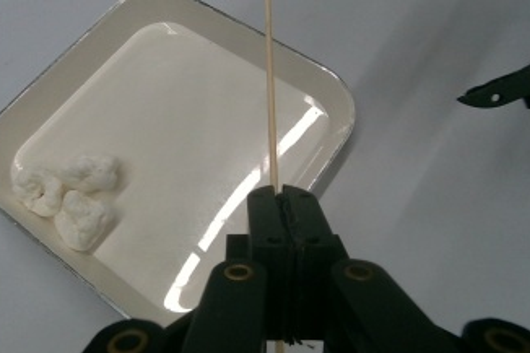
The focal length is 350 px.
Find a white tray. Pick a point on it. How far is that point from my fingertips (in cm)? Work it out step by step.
Where the fingertips would meet: at (272, 218), depth ≈ 11.4 cm
White tray: at (150, 96), depth ≈ 19.8 cm
Ahead = object depth - fingertip depth = 19.8 - 11.4 = 8.4 cm
Right of the fingertips ≈ -6.1 cm
Down from the fingertips ≈ -6.3 cm
Distance = √(ahead² + right² + down²) = √(8.4² + (-6.1)² + (-6.3)²) = 12.1 cm
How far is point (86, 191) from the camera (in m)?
0.17
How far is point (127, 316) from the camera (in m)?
0.14
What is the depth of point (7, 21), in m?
0.22
